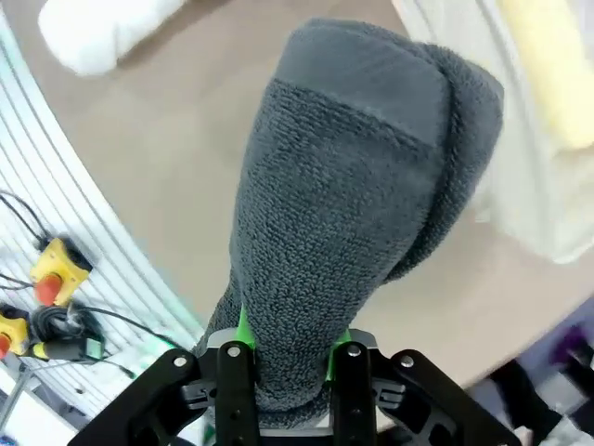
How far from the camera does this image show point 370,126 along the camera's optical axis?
0.283ft

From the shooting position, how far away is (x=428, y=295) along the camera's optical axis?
38.2 centimetres

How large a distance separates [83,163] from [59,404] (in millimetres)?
638

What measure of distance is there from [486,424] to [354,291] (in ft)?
0.191

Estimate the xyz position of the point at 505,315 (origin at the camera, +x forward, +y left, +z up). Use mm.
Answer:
(424, -308, -126)

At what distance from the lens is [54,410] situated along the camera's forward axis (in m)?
0.545

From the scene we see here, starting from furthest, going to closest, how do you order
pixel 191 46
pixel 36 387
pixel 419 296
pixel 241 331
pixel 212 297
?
pixel 36 387 > pixel 419 296 > pixel 212 297 > pixel 191 46 > pixel 241 331

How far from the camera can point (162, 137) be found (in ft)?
0.902

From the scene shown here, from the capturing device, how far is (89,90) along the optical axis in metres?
0.247

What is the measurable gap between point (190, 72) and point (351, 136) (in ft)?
0.746

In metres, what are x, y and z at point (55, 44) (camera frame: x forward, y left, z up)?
(0.166, 0.171, 0.131)

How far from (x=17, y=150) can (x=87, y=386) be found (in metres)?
0.472

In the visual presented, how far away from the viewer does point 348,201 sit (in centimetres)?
9.2

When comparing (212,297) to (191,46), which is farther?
(212,297)

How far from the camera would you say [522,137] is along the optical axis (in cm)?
19.4

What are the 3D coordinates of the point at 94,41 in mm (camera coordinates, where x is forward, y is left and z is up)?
(176, 140, 130)

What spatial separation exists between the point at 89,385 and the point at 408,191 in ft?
2.333

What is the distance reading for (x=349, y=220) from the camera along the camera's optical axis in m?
0.094

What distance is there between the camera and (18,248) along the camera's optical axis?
428 mm

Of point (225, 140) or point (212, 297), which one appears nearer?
point (225, 140)

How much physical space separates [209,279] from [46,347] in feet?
1.368

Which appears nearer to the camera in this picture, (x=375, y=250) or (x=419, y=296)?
(x=375, y=250)

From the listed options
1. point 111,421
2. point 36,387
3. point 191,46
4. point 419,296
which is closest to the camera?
point 111,421
